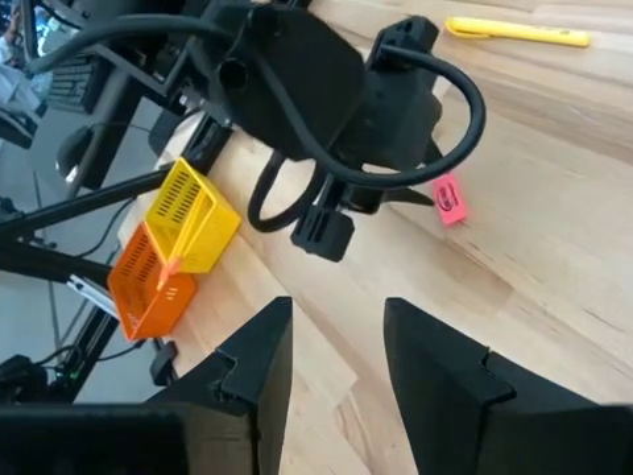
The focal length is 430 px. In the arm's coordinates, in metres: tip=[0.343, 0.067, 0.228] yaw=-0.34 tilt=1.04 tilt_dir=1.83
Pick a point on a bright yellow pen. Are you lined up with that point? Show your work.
Bright yellow pen: pixel (466, 27)
Spot straight below the gripper: (584, 387)
Offset right in the image ≈ -0.016 m
Offset up in the image ≈ 0.323 m
Image right, in the arm's axes = (cos(yaw), sin(yaw)) = (cos(-0.34), sin(-0.34)) = (0.943, -0.333)
Image up, in the arm's axes = (-sin(yaw), cos(yaw)) = (0.333, 0.943)
Move = offset right × image right + offset up × image up = -0.016 × (0.943, -0.333) + 0.323 × (0.333, 0.943) = (0.092, 0.310) m
New position = tip + move = (0.343, 0.067) + (0.092, 0.310) = (0.435, 0.377) m
Length of the move = √(0.092² + 0.310²) = 0.323 m
Lined up (within 0.02 m)? 0.323 ≥ 0.02, so no
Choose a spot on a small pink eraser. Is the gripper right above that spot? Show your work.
Small pink eraser: pixel (451, 206)
Spot straight below the gripper: (584, 387)
Offset right in the image ≈ -0.061 m
Offset up in the image ≈ 0.149 m
Image right, in the arm's axes = (cos(yaw), sin(yaw)) = (cos(-0.34), sin(-0.34)) = (0.943, -0.333)
Image up, in the arm's axes = (-sin(yaw), cos(yaw)) = (0.333, 0.943)
Move = offset right × image right + offset up × image up = -0.061 × (0.943, -0.333) + 0.149 × (0.333, 0.943) = (-0.008, 0.161) m
New position = tip + move = (0.343, 0.067) + (-0.008, 0.161) = (0.335, 0.228) m
Length of the move = √((-0.008)² + 0.161²) = 0.161 m
Lined up (within 0.02 m)? 0.161 ≥ 0.02, so no
